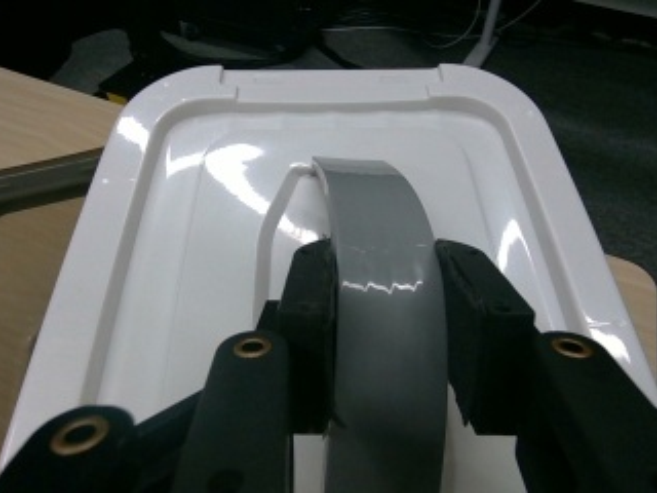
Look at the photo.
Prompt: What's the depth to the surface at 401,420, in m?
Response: approx. 0.082m

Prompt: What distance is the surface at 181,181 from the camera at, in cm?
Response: approx. 21.8cm

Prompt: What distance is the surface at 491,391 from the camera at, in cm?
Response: approx. 7.6cm

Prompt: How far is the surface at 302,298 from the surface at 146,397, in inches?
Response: approx. 4.6in

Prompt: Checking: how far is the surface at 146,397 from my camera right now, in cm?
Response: approx. 16.6cm

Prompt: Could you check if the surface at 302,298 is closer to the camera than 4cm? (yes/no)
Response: no

